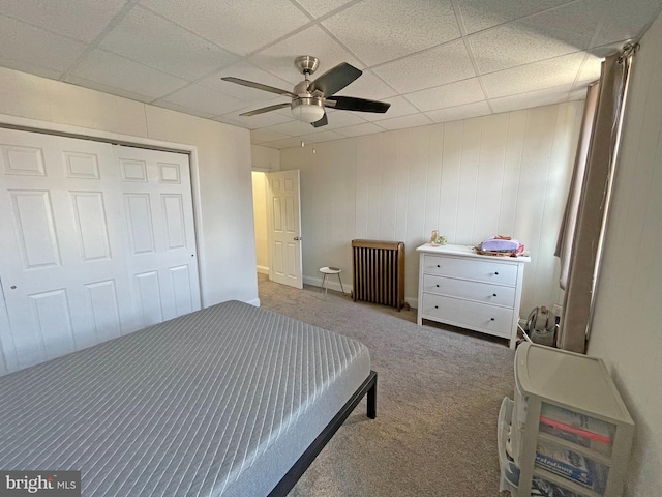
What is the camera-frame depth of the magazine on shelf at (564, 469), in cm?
116.3
